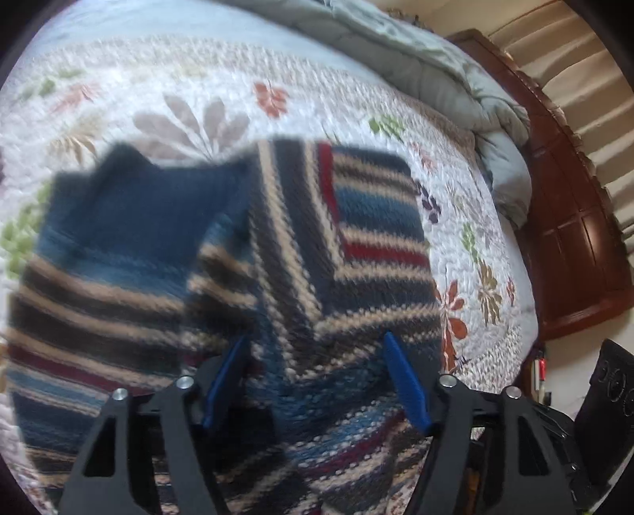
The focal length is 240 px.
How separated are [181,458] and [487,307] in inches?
18.68

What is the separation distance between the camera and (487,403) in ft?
0.20

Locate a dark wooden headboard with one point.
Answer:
(574,222)

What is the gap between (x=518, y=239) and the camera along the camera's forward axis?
736 millimetres

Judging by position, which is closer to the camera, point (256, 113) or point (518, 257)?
point (256, 113)

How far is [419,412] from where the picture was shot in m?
0.07

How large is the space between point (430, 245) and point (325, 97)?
295 millimetres

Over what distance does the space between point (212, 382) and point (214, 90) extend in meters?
0.32

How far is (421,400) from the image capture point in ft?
0.22

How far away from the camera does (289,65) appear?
33.2 centimetres

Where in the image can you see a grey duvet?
(436, 71)

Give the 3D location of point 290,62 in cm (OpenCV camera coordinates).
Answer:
(-5.0, -39.8, 34.1)

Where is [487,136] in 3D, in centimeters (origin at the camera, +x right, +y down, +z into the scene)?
(56.6, -43.9, 56.7)

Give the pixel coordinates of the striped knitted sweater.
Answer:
(277,257)

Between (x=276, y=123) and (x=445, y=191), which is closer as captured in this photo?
(x=276, y=123)

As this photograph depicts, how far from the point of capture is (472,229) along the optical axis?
1.397 feet

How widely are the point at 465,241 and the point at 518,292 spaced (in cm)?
37.0

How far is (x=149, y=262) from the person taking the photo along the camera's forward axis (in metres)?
0.11

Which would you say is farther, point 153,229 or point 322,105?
point 322,105

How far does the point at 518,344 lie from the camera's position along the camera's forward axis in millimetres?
455
